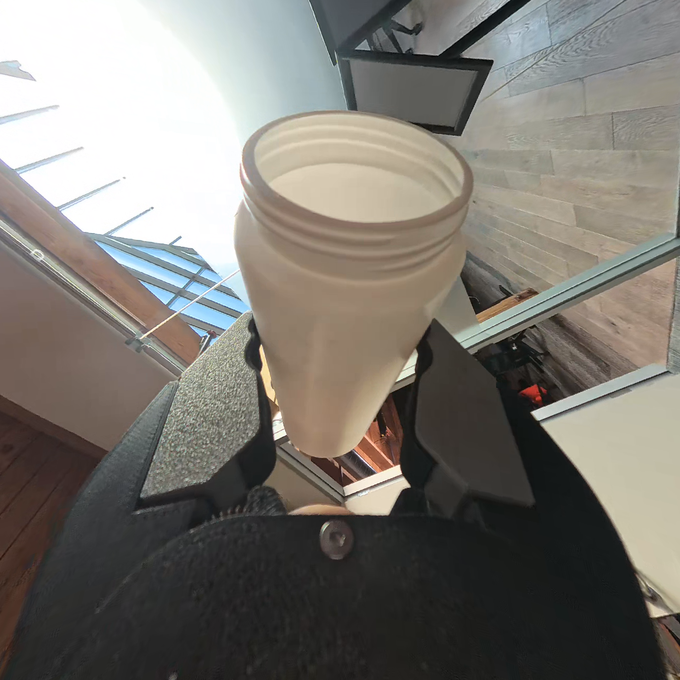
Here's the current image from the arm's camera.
Tell me which of the point at (485, 22) and the point at (431, 20) is more distant from the lens.
=> the point at (431, 20)
Tell me which of the point at (570, 292) and the point at (513, 145) is more distant from the lens.
=> the point at (513, 145)
Tell me which of the point at (84, 336) and the point at (627, 301) is more distant from the lens.
=> the point at (627, 301)
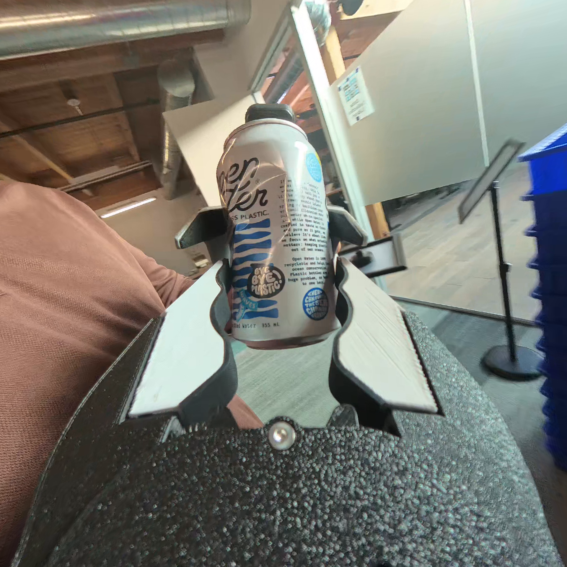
Tell me which of the point at (238, 360) and the point at (397, 37) is more distant from the lens.
=> the point at (238, 360)
Tell me which of the point at (275, 15) and the point at (275, 84) is more distant from the lens.
=> the point at (275, 84)
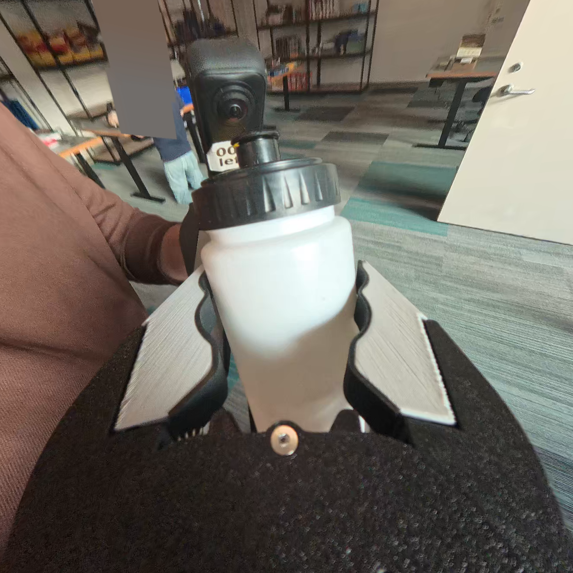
Tell me which of the point at (187, 247) and the point at (378, 310) is more distant from the lens.
=> the point at (187, 247)
Tell me which of the point at (500, 500) and the point at (527, 406) is more distant from the lens.
=> the point at (527, 406)
